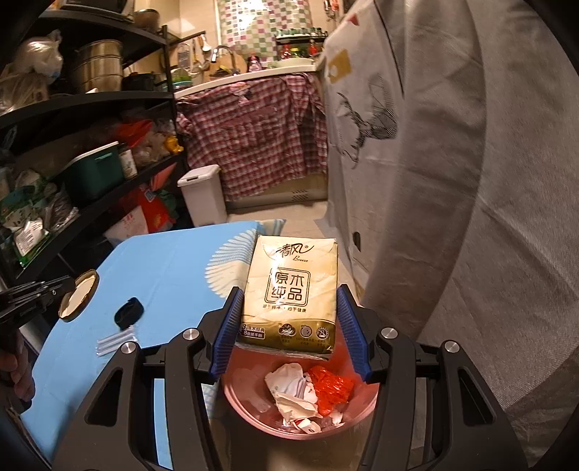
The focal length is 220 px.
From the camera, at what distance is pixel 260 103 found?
102.9 cm

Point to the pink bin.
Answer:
(362, 399)

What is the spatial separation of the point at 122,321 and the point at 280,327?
0.351m

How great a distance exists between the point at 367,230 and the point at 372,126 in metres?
0.251

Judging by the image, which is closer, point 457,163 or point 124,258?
point 457,163

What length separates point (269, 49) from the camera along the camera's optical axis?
130.0 cm

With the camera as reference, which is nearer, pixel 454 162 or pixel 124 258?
pixel 454 162

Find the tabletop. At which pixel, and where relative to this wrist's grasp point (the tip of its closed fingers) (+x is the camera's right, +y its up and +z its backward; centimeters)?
(174, 261), offset (-26.5, -1.8, -33.2)

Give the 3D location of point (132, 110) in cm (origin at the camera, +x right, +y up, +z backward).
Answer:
(-79.6, 64.7, -78.2)

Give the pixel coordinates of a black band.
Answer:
(129,312)

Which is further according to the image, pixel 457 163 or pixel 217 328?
pixel 457 163

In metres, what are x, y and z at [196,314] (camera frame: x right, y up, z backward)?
(-0.149, -0.124, -0.322)

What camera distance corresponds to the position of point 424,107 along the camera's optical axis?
185 mm

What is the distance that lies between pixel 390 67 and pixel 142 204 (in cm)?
103.2

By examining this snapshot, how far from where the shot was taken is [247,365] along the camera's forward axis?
13.73 inches

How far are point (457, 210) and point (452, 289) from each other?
0.320 feet

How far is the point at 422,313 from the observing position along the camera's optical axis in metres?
0.279

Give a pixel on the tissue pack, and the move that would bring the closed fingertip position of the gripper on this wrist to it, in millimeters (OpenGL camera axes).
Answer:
(291,290), offset (0, 8, 13)

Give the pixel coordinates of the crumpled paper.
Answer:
[290, 391]

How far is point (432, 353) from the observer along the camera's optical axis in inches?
2.51

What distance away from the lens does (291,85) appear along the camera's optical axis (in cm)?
96.2

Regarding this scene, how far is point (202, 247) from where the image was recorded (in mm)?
498
